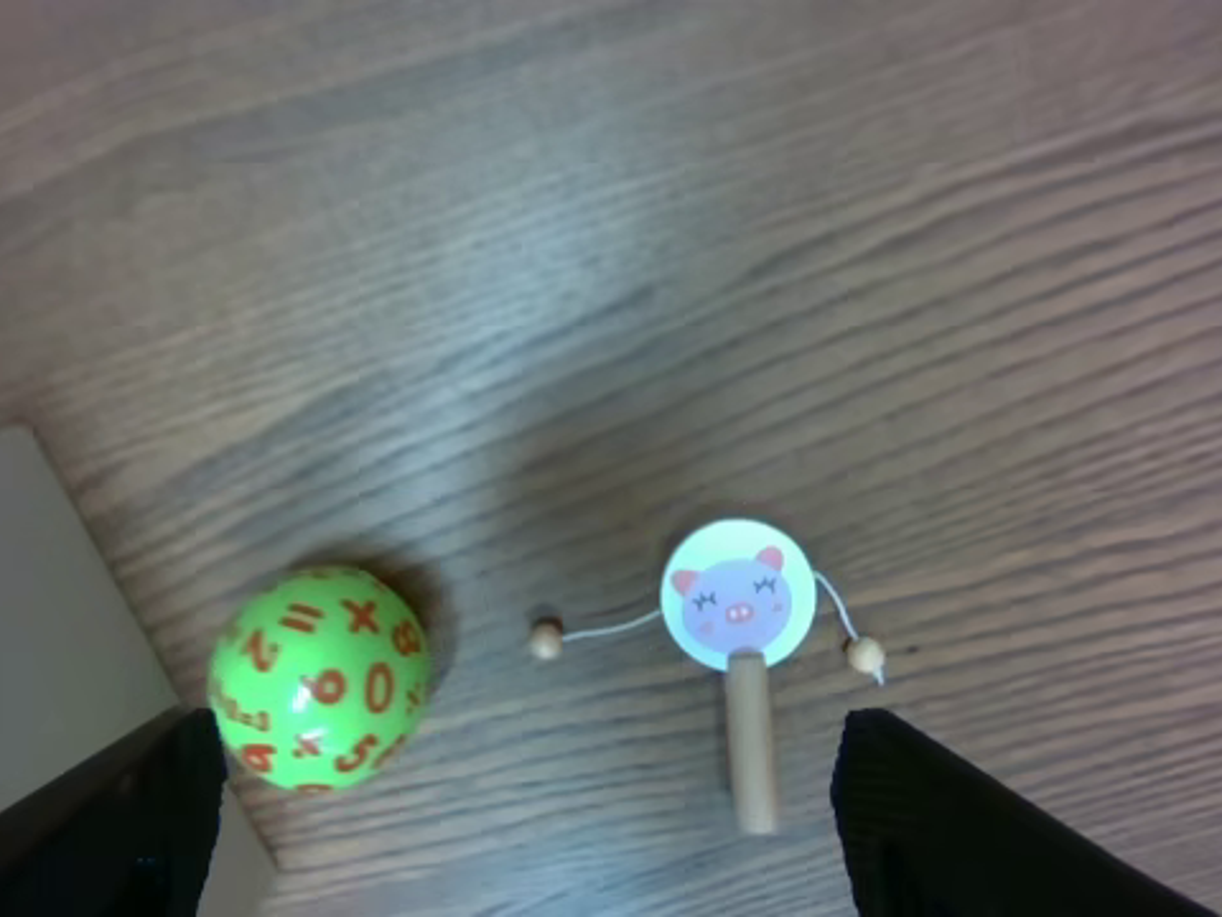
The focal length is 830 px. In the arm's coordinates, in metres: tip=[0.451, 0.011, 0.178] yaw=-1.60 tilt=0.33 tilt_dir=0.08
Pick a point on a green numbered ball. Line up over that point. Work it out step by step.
Green numbered ball: at (322, 661)
Where the gripper would land: (536, 504)
Offset right in the picture ≈ -0.057 m
Offset up in the picture ≈ -0.035 m
Picture right, in the arm's axes = (cos(yaw), sin(yaw)) = (cos(-1.60), sin(-1.60)) = (-0.029, -1.000)
Picture up, in the arm's axes = (-sin(yaw), cos(yaw)) = (1.000, -0.029)
Move = offset right * picture right + offset up * picture up = -0.057 * (-0.029, -1.000) + (-0.035) * (1.000, -0.029) = (-0.033, 0.058) m
Target = tip + move = (0.451, 0.011) + (-0.033, 0.058) = (0.418, 0.069) m
Length of the move = sqrt((-0.033)^2 + 0.058^2) = 0.067 m
Lined up already (within 0.02 m)? 0.067 >= 0.02, so no
